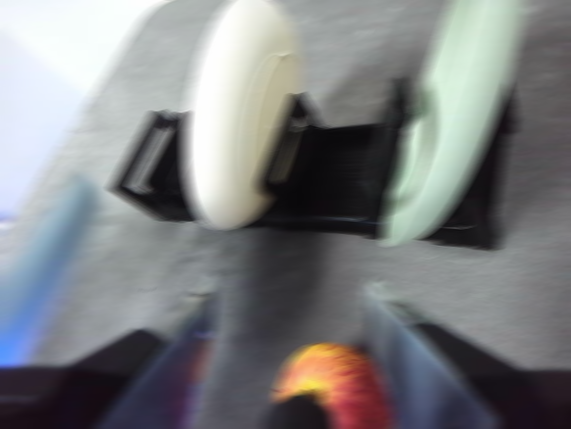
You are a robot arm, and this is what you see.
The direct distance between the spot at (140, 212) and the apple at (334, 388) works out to 41.6 centimeters.
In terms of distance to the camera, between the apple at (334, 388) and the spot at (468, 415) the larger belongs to the apple at (334, 388).
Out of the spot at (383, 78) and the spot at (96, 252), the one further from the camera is the spot at (96, 252).
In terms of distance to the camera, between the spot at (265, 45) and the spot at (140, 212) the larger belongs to the spot at (140, 212).
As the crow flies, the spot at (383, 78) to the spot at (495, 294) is 26.3 centimeters.
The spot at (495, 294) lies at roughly 28.0 centimeters from the camera.
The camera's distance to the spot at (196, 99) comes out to 26.4 centimeters.
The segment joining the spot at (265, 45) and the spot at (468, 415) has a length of 27.6 centimeters.
